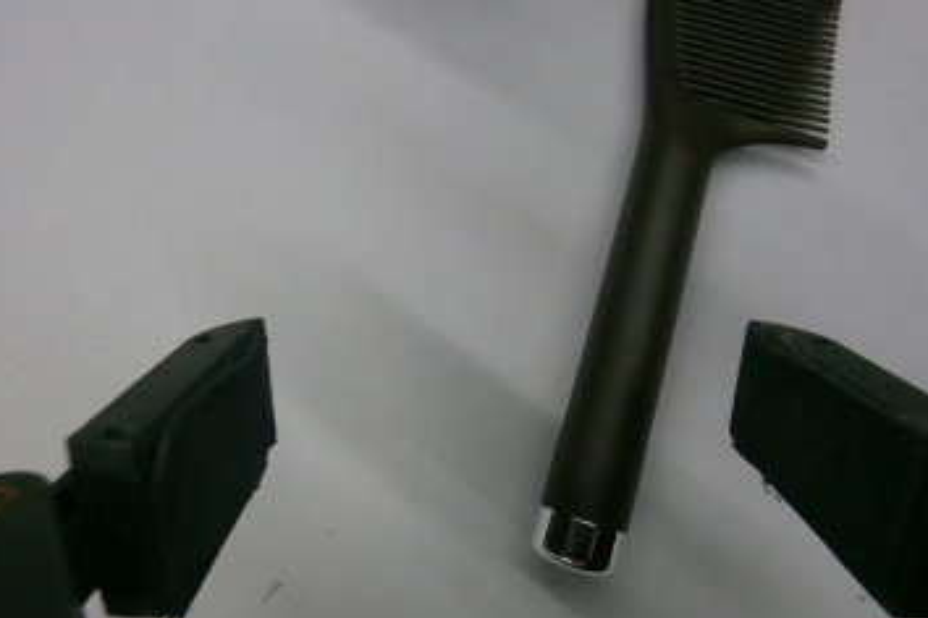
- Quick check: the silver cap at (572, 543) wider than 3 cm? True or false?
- false
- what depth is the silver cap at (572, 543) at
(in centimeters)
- 12.6 cm
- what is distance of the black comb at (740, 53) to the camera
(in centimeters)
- 15.0 cm
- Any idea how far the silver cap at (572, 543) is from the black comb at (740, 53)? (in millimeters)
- 132 mm
